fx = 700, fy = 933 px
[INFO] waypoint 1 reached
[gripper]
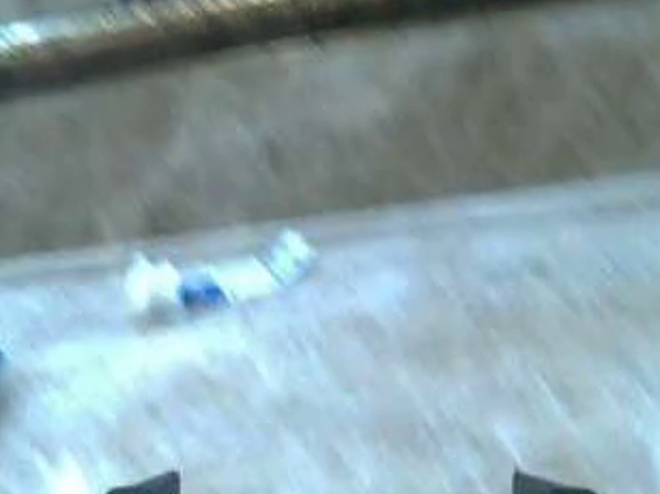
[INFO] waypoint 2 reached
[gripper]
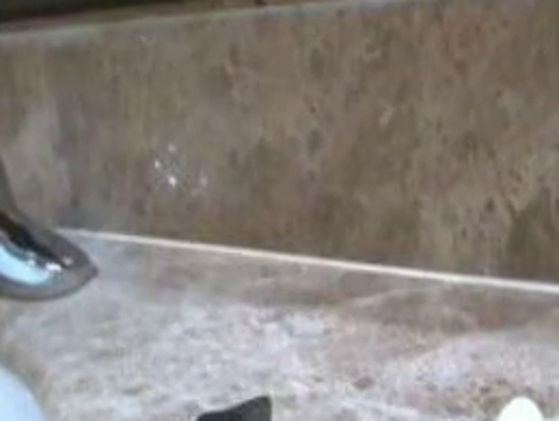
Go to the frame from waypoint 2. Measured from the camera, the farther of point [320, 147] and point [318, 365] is point [320, 147].
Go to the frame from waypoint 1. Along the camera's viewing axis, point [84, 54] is 663 millimeters out.
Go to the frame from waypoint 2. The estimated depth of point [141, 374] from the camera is 388 millimeters.
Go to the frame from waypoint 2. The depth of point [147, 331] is 429 millimeters.
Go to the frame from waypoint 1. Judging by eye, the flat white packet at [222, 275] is 606 millimeters from the camera.
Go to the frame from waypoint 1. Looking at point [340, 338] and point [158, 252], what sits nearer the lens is point [340, 338].
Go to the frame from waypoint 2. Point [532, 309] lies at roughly 346 millimeters from the camera.
